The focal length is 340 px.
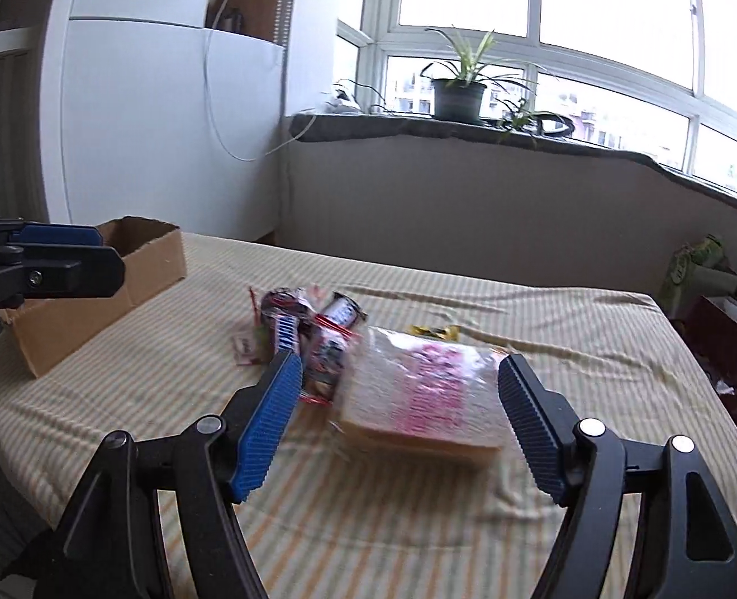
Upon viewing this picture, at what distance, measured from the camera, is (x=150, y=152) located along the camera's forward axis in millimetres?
474

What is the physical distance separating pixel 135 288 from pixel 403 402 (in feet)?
1.028

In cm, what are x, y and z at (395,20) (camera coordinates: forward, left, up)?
(116.8, -9.6, 123.7)

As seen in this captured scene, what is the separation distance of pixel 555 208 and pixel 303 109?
2.441ft

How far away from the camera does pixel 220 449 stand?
0.236ft

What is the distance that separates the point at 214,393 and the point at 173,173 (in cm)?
49.7

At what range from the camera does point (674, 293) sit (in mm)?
624

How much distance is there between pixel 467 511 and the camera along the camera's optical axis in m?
0.165

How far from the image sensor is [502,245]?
30.42 inches

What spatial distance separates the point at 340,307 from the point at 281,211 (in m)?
0.714

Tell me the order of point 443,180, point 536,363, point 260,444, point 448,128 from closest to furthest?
point 260,444, point 536,363, point 448,128, point 443,180

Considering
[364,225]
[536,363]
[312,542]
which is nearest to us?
[312,542]

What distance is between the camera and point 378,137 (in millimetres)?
758

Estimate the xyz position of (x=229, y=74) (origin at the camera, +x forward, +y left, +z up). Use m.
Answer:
(0.581, 0.311, 0.470)

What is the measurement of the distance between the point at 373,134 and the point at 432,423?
2.437ft

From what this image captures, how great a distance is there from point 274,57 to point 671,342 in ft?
3.217

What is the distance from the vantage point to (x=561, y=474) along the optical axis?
6.1 cm

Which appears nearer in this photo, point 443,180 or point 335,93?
point 443,180

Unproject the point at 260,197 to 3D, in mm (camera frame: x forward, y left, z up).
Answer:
(840, 286, 259)

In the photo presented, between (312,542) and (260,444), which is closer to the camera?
(260,444)

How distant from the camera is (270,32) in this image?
666mm

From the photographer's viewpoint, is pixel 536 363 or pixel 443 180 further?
pixel 443 180

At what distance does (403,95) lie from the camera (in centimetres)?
137.6
